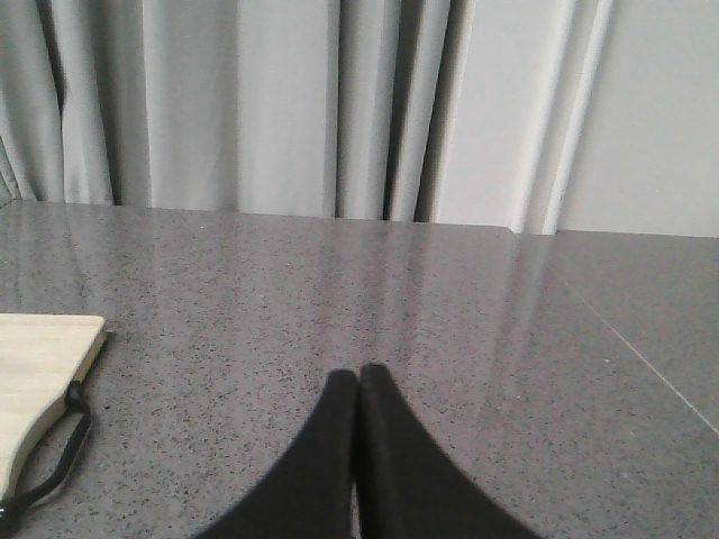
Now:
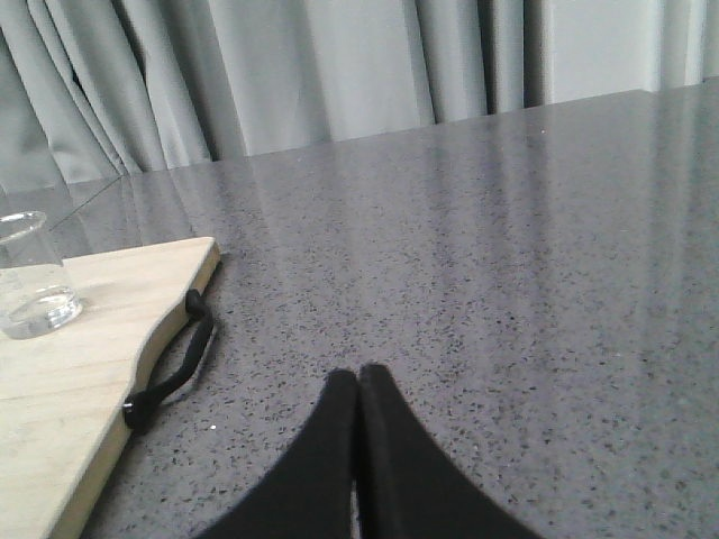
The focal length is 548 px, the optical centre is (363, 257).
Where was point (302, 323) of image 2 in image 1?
[174, 435]
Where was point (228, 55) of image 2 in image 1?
[153, 113]
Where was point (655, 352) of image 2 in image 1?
hidden
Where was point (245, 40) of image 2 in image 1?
[173, 104]
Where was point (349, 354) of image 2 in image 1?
[211, 477]
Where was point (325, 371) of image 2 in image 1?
[187, 492]
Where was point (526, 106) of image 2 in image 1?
[415, 219]
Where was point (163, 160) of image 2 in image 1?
[62, 190]
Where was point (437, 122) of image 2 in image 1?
[337, 216]
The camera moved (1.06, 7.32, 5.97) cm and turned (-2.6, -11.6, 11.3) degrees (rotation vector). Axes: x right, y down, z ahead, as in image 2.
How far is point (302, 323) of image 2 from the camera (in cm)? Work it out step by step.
In image 1: (174, 435)
Lens distortion: small
Corrected for the turn = (174, 435) rotated by (2.6, 11.6, -11.3) degrees = (326, 422)
Disparity in y = 422 − 323 = 99 px
Pixels from centre = 422 − 257 = 165 px
Depth = (focal length × move down − pixels from centre × move ahead) / disparity = (548 × 7.32 − 165 × 5.97) / 99 = (4011.36 − 985.05) / 99 = 3026.31 / 99 = 30.6 cm
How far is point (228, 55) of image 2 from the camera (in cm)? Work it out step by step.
In image 1: (153, 113)
Lens distortion: small
Corrected for the turn = (153, 113) rotated by (2.6, 11.6, -11.3) degrees = (246, 127)
Disparity in y = 127 − 55 = 72 px
Pixels from centre = 127 − 257 = -130 px
Depth = (focal length × move down − pixels from centre × move ahead) / disparity = (548 × 7.32 − (-130) × 5.97) / 72 = (4011.36 − (-776.1)) / 72 = 4787.46 / 72 = 66.5 cm
